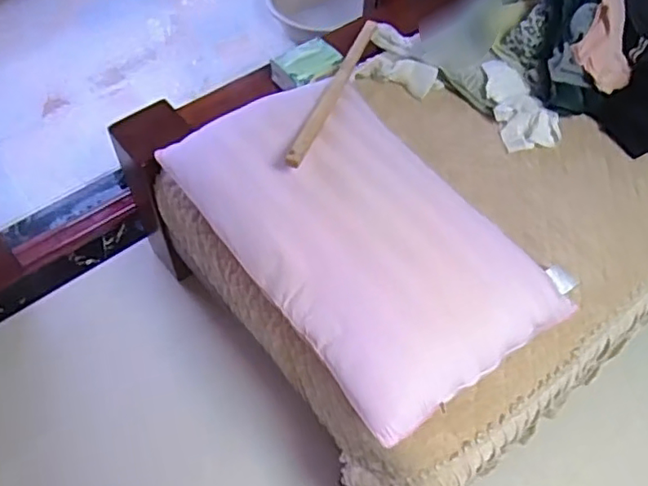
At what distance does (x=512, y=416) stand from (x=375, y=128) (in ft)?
1.825

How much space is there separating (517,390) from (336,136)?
1.722 feet

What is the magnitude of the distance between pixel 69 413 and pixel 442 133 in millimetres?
1018

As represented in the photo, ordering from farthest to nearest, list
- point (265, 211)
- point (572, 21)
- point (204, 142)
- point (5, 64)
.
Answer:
point (5, 64) > point (572, 21) > point (204, 142) > point (265, 211)

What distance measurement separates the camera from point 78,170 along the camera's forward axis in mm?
1772

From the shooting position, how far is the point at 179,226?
1175 mm

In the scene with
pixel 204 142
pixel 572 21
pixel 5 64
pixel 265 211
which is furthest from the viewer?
pixel 5 64

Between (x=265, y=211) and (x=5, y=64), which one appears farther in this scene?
(x=5, y=64)

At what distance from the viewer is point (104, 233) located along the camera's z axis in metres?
1.629

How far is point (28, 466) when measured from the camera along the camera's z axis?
1.258 meters

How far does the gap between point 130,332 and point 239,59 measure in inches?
38.89

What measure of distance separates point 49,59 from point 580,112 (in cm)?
168.3

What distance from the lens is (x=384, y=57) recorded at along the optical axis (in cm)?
130.8

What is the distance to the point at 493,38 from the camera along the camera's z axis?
1.318 meters

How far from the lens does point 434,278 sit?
908 millimetres

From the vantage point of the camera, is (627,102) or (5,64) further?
(5,64)

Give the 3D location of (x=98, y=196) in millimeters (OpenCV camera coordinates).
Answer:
(-645, -132, 1716)

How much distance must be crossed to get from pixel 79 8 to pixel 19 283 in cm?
111.8

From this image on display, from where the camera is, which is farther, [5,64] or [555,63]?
[5,64]

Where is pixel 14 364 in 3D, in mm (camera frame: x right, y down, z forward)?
(-704, 277, 1365)

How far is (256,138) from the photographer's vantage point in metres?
1.058

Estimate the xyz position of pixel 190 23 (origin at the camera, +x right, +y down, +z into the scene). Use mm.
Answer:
(-460, -759, 2072)

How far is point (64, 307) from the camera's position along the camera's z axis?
4.837 feet
